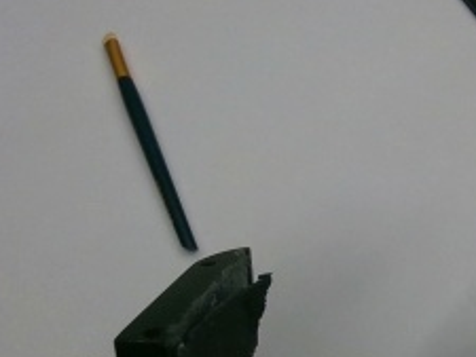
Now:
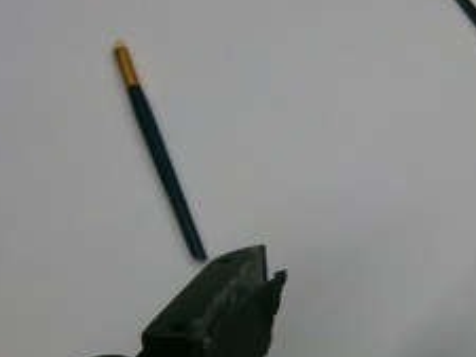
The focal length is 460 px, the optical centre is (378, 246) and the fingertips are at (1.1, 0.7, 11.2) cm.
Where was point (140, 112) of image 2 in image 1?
[130, 104]
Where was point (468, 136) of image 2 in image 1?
[467, 123]
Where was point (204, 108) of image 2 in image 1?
[196, 100]
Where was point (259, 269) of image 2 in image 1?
[242, 271]
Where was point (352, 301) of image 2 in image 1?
[347, 300]
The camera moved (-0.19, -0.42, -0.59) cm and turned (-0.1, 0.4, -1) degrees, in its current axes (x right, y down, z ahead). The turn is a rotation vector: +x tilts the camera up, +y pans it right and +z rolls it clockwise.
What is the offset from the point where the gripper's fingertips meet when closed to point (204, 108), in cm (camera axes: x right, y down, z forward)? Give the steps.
In image 1: (196, 100)
Lens distortion: small
Corrected for the turn = (196, 100) rotated by (0.1, -0.4, 1) degrees = (195, 96)
Parallax in y = 96 - 108 = -12 px
Pixels from centre = 96 - 246 = -150 px
Depth = (focal length × move down - pixels from centre × move ahead) / parallax = (460 × (-0.42) - (-150) × (-0.59)) / (-12) = (-193.2 - 88.5) / (-12) = -281.7 / (-12) = 23.5 cm
Right of the camera = (x - centre x) × depth / focal length = (204 - 378) × 23.5 / 460 = -8.9 cm
Down from the camera = (y - centre y) × depth / focal length = (108 - 246) × 23.5 / 460 = -7.0 cm
From the fingertips = (right, down, depth) - fingertips = (-8.9, -7.0, 23.5) - (1.1, 0.7, 11.2) = (-10.0, -7.7, 12.3) cm
Between the fingers? no
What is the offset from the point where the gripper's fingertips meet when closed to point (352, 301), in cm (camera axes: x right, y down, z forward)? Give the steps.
In image 1: (347, 300)
Lens distortion: small
Corrected for the turn = (347, 300) rotated by (0.1, -0.4, 1) degrees = (343, 299)
Parallax in x = 343 - 352 = -9 px, too small to triangulate
Depth by eye ≈ 17.1 cm
Right of the camera = (x - centre x) × depth / focal length = (352 - 378) × 17.1 / 460 = -1.0 cm
Down from the camera = (y - centre y) × depth / focal length = (301 - 246) × 17.1 / 460 = 2.0 cm
From the fingertips = (right, down, depth) - fingertips = (-1.0, 2.0, 17.1) - (1.1, 0.7, 11.2) = (-2.1, 1.3, 5.9) cm
Between the fingers? no
